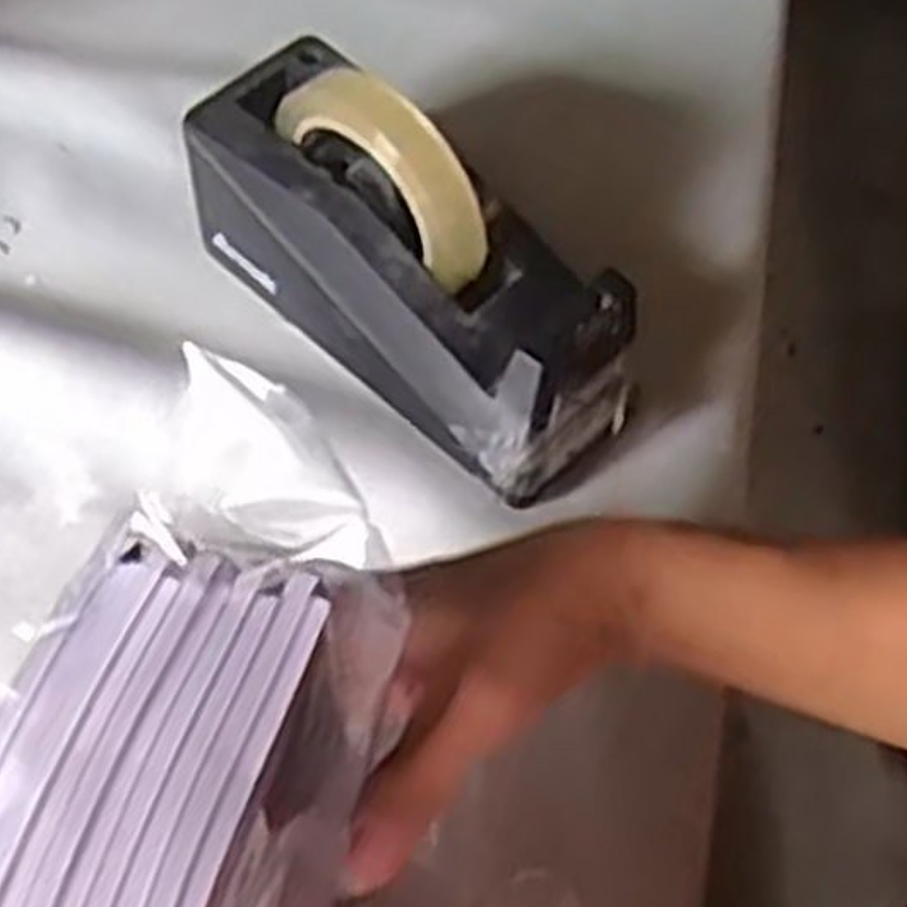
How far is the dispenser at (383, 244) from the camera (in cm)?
56.2
